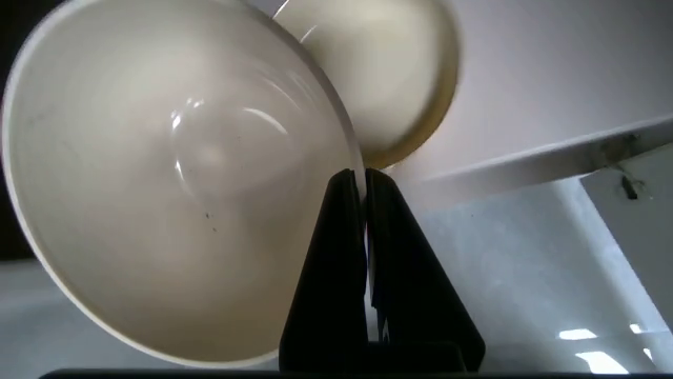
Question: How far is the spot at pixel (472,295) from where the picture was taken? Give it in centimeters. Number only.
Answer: 57.8

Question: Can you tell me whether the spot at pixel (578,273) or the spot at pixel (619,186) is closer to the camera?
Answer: spot at pixel (619,186)

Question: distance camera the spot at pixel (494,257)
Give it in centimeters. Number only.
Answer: 57.0

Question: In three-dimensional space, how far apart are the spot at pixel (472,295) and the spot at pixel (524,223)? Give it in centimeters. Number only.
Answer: 14.7

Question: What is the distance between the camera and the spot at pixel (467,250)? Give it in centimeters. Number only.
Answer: 58.7

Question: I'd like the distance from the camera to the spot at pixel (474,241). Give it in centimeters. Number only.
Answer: 58.4

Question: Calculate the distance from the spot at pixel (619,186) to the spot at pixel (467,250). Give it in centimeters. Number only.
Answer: 25.8

